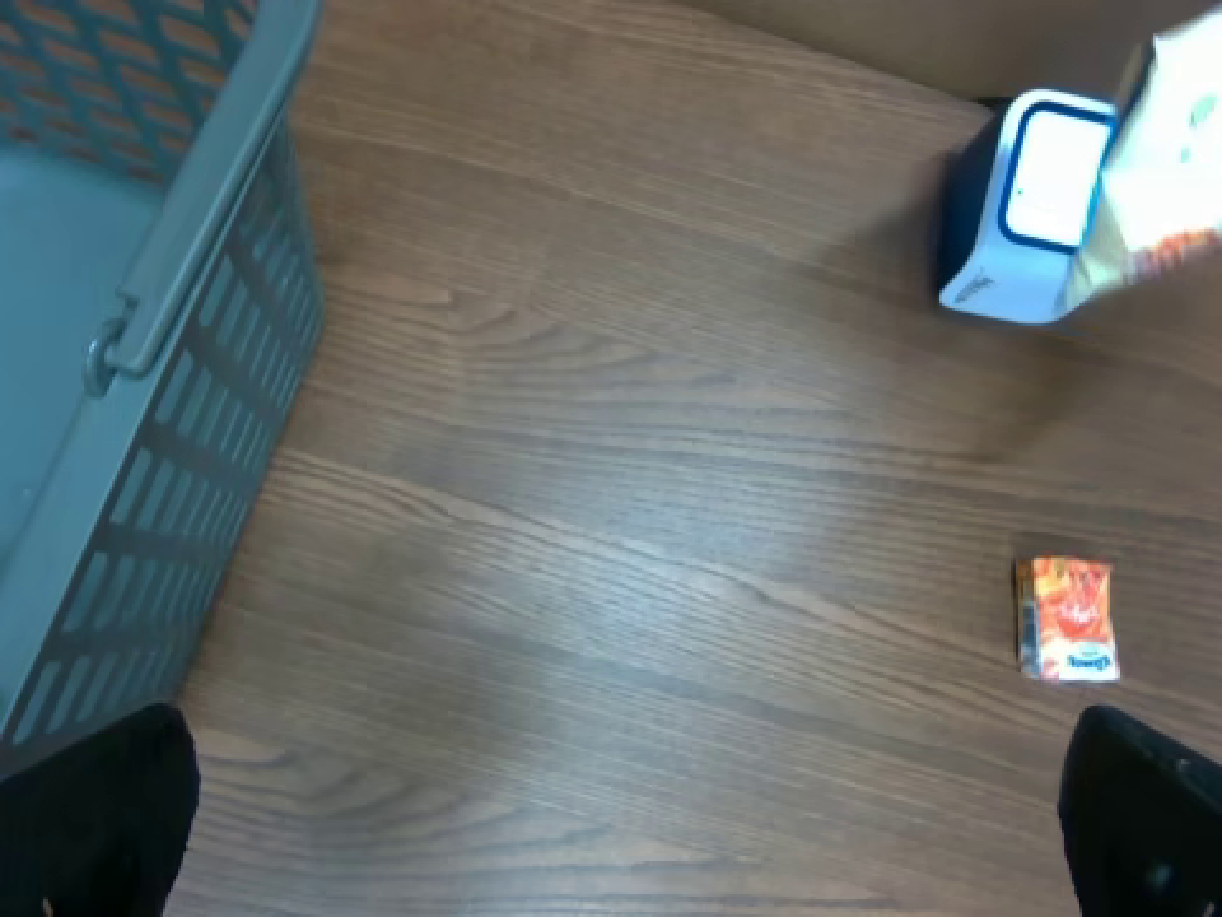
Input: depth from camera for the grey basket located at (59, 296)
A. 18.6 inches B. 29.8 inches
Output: A. 18.6 inches
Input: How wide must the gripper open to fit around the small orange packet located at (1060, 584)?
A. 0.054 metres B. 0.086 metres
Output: A. 0.054 metres
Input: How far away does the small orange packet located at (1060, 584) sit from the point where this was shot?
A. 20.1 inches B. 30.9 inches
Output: A. 20.1 inches
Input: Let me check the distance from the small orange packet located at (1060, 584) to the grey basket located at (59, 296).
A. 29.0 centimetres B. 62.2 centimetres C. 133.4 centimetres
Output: B. 62.2 centimetres
